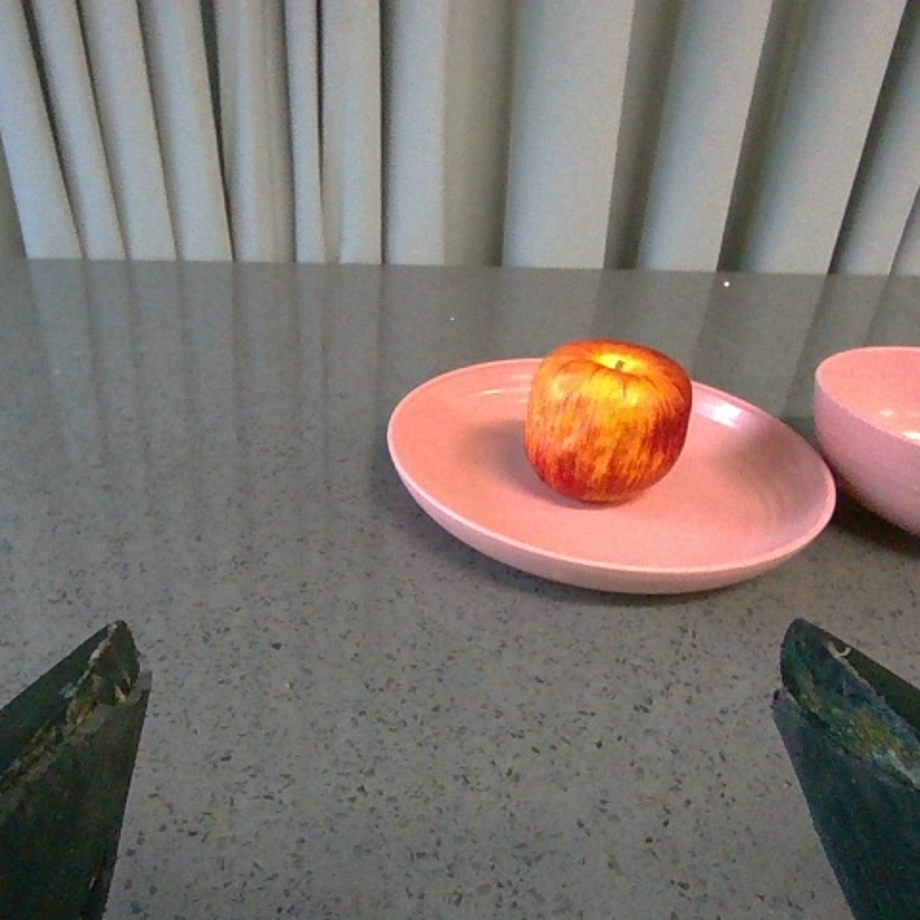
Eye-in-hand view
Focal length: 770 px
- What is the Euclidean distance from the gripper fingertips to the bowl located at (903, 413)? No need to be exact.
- The straight-line distance between the gripper tips and the bowl located at (903, 413) is 39 cm.
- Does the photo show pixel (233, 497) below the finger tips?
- No.
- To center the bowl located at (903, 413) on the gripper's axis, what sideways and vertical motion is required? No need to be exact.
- To line the gripper up with the bowl located at (903, 413) in its own frame, it should move 26 cm to the right and 10 cm down.
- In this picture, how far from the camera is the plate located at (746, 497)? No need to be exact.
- The camera is separated from the plate located at (746, 497) by 35 cm.
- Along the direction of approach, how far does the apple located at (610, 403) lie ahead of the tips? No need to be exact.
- In the pointing direction, the distance still to close between the jaws and the apple located at (610, 403) is 20 cm.
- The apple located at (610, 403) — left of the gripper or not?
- No
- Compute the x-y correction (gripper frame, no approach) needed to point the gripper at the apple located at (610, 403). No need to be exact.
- The in-plane displacement from the gripper axis to the apple located at (610, 403) amounts to 9 cm to the right and 6 cm down.
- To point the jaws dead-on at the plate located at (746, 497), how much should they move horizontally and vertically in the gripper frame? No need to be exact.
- Aligning the claw with the plate located at (746, 497) in the gripper frame takes 16 cm to the right and 12 cm down.
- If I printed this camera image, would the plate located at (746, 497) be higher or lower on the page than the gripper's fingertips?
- In the camera image, the plate located at (746, 497) appears higher than the gripper's fingertips.
